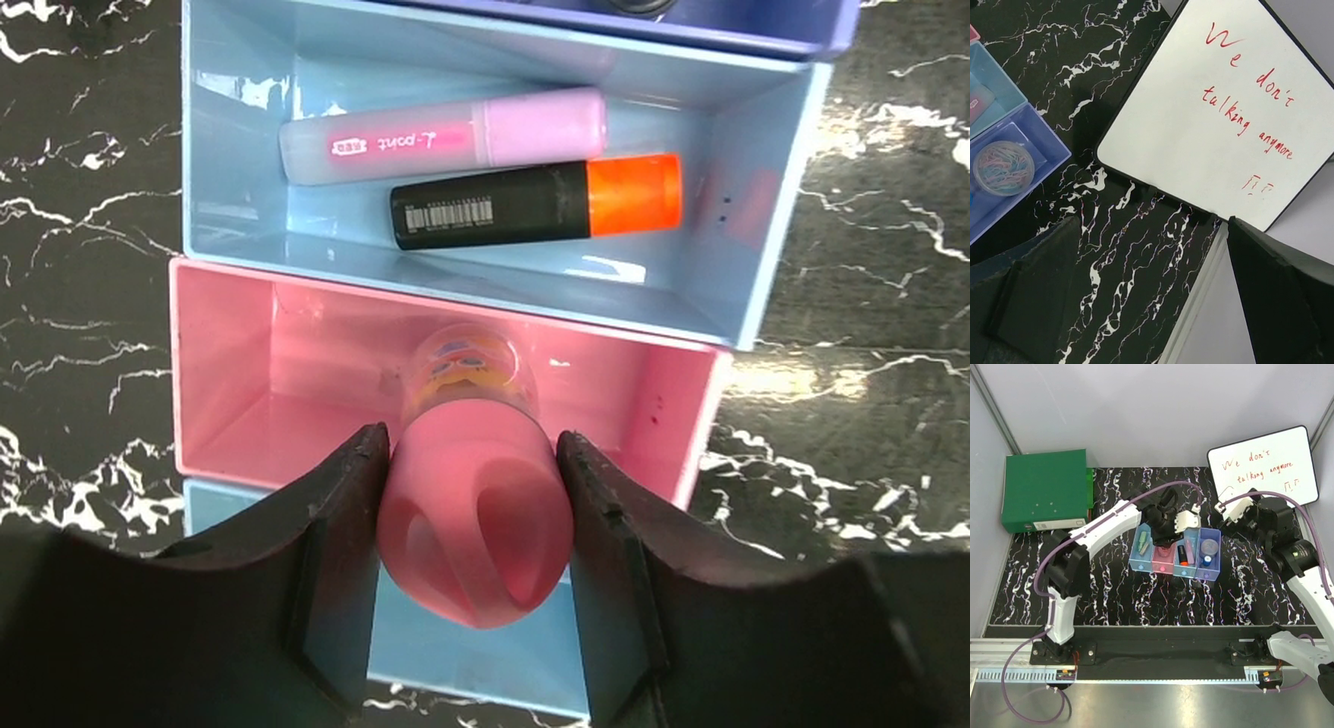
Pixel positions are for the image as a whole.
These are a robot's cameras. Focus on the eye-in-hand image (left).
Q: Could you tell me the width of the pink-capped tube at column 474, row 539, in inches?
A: around 1.5 inches
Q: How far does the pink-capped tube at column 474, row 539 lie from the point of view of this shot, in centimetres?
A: around 11.6 centimetres
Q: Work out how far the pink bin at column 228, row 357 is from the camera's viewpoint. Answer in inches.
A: around 8.6 inches
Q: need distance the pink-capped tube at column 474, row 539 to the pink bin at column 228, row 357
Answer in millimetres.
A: around 143 millimetres
